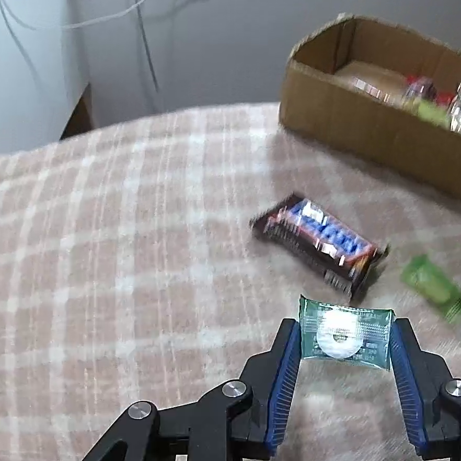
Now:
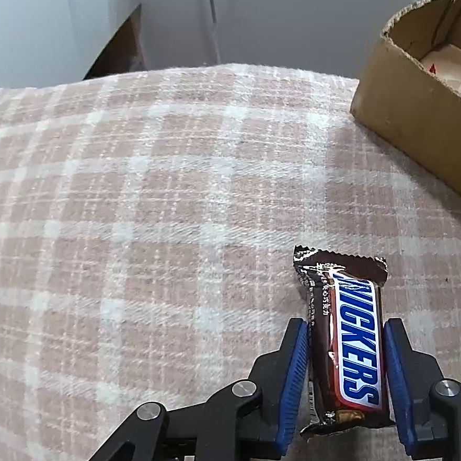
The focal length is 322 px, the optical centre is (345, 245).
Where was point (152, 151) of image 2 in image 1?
[141, 173]
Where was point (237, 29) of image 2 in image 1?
[176, 92]
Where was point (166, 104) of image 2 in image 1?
[144, 142]
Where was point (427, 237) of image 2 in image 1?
[353, 192]
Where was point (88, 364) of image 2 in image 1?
[107, 330]
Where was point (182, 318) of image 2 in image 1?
[180, 276]
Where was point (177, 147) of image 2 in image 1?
[159, 167]
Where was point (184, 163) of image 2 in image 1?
[167, 176]
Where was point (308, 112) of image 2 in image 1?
[249, 129]
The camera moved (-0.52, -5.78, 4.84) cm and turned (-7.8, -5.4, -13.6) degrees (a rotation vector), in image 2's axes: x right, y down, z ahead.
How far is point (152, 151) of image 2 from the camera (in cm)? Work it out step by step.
In image 1: (141, 173)
Lens distortion: too large to triangulate
Depth by eye ≈ 14.6 cm
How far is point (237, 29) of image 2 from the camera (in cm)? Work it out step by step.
In image 1: (176, 92)
Lens distortion: too large to triangulate
Depth by eye ≈ 48.9 cm
